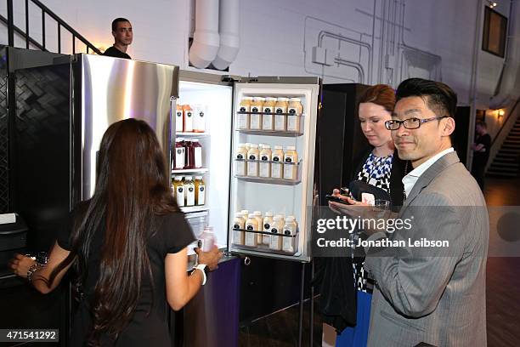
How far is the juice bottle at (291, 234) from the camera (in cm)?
300.8
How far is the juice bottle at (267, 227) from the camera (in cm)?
310.3
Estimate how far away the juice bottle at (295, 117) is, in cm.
291.0
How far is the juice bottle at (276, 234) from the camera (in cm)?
304.3
